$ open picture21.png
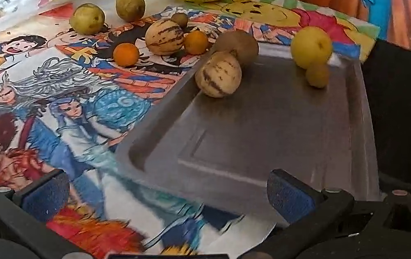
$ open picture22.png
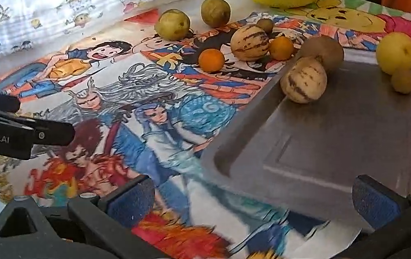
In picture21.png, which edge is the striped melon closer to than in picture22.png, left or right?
left

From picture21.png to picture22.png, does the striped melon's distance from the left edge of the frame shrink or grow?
grow

